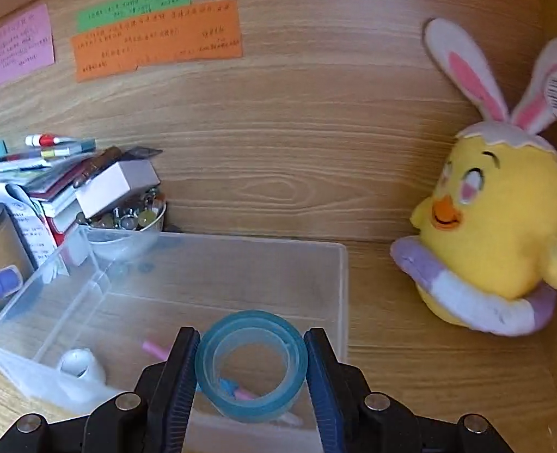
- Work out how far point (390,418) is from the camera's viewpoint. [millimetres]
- around 63 mm
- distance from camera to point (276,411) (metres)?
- around 0.096 m
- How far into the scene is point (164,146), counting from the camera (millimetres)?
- around 372 mm
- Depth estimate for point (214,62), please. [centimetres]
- around 31.5 cm
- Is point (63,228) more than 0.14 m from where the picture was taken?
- yes
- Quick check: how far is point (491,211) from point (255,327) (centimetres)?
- around 19.5 cm
